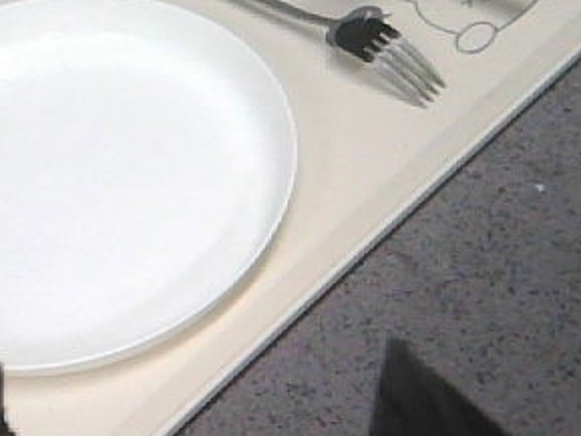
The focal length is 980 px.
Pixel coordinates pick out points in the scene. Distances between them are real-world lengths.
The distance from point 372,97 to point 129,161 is 102 mm.
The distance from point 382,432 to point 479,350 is 220 mm.
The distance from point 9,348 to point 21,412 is 24 mm.
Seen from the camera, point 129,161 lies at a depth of 381 mm.
